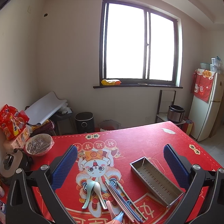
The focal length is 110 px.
lens-to-empty metal tray at (156, 179) distance: 0.4 m
the empty metal tray at (156, 179) ↔ the spot at (174, 53) distance: 2.0 m
the spot at (174, 53) range from camera: 1.5 m
the spot at (156, 88) distance to camera: 1.5 m
the spot at (103, 34) range from camera: 1.1 m
the spot at (34, 75) z distance from camera: 1.0 m
